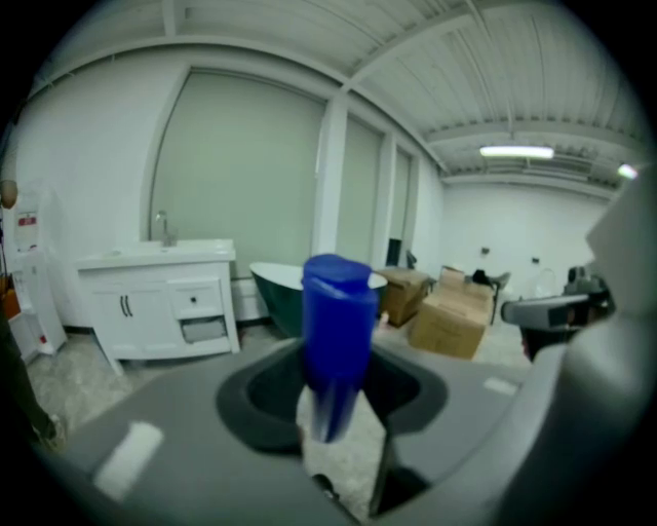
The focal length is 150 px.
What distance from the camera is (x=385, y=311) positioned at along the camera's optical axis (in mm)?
1591

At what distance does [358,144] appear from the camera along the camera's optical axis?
172.1 centimetres

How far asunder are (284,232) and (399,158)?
91.85 inches

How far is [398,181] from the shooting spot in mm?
2296

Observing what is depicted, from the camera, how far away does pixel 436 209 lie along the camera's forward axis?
291.9 centimetres

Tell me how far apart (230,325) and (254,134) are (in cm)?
156.8

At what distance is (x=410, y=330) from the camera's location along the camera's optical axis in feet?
4.90

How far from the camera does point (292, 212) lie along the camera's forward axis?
147.1 cm

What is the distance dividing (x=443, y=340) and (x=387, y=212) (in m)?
1.66

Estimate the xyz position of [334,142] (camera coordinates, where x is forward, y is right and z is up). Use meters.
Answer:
(1.386, 0.045, 1.271)

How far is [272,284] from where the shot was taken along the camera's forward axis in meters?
0.79

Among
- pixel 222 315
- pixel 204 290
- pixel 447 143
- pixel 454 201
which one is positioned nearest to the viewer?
pixel 204 290

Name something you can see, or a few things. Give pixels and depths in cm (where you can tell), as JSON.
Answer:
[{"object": "bottle", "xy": [336, 329]}, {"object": "bathtub", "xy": [272, 273], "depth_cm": 121.6}]

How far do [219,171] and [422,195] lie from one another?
3.02 m

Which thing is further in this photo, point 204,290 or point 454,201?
point 454,201

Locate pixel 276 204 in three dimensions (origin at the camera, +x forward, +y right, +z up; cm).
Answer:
(136.6, -50.1, 54.8)

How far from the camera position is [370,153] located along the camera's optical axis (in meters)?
1.85

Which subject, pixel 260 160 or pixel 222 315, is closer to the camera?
pixel 222 315
